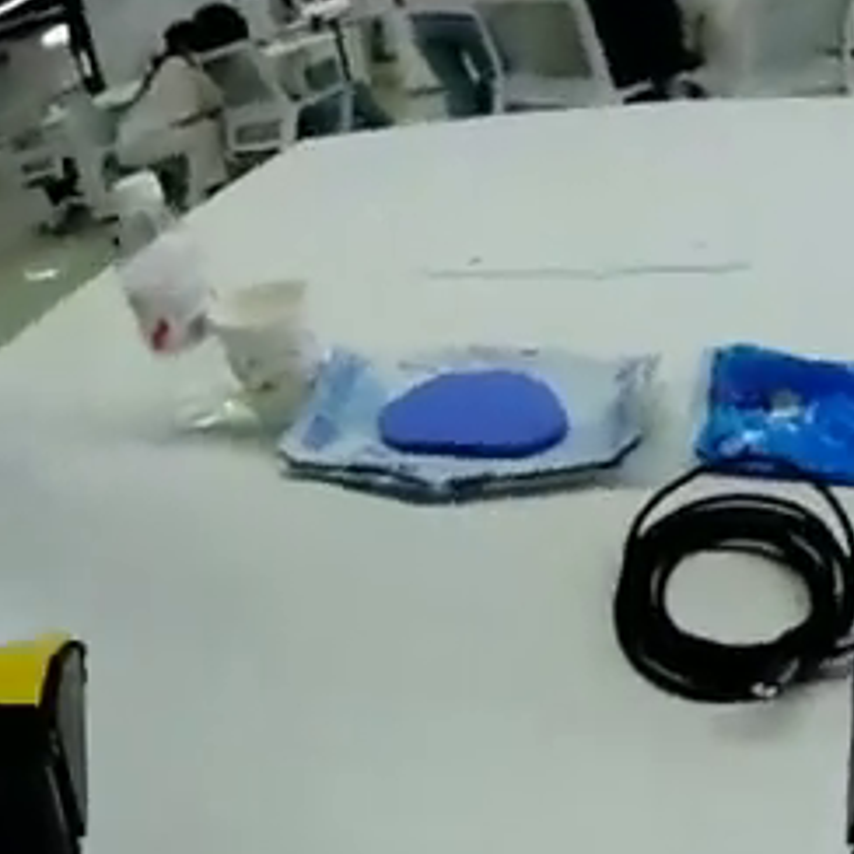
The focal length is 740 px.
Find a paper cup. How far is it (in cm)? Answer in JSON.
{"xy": [260, 327], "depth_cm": 42.9}
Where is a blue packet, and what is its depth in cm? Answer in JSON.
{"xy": [834, 421], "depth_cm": 35.7}
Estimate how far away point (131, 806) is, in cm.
23.5
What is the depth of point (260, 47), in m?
3.00
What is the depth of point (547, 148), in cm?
95.2
